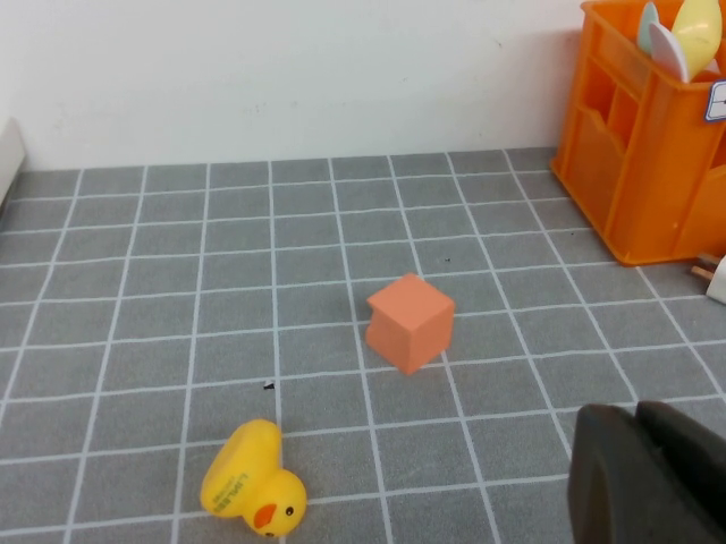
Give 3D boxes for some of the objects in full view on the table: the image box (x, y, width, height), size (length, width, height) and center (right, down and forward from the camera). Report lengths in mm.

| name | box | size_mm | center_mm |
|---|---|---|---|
| yellow rubber duck | [200, 419, 106, 118] | [44, 41, 40] | [-48, 101, 316] |
| orange cube | [366, 274, 89, 101] | [38, 38, 37] | [27, 33, 403] |

